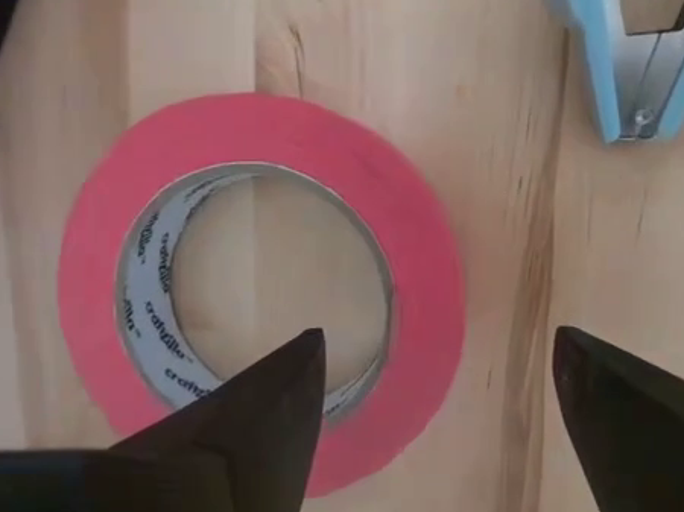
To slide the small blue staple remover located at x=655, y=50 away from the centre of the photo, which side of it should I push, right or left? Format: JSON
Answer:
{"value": "left"}
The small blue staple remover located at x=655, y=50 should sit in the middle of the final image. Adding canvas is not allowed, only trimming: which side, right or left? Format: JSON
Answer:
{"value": "left"}
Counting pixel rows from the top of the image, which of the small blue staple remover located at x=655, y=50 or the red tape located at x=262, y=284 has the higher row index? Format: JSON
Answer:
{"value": "the red tape"}
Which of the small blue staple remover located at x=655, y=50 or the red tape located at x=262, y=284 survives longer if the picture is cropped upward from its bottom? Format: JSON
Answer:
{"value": "the small blue staple remover"}
